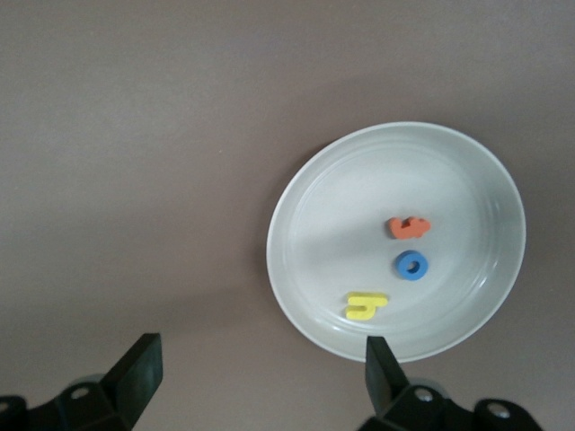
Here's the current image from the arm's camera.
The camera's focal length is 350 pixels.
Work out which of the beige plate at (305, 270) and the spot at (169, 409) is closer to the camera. The beige plate at (305, 270).
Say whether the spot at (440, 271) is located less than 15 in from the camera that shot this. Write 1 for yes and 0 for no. 1
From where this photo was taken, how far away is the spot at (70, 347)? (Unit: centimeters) Estimated at 32.2 cm.
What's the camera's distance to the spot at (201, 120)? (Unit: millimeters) That's 265 mm.
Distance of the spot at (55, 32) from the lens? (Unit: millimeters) It's 250 mm away.
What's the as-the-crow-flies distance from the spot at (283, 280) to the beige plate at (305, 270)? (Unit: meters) Roughly 0.021 m.
